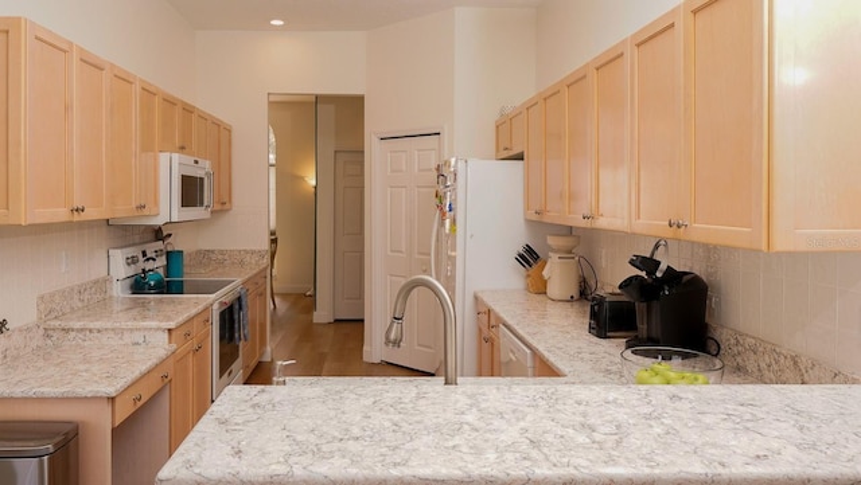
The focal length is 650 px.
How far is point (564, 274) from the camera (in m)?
3.982
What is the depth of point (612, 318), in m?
2.990
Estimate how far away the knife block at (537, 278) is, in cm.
426.2
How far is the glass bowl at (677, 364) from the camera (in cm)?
209.8
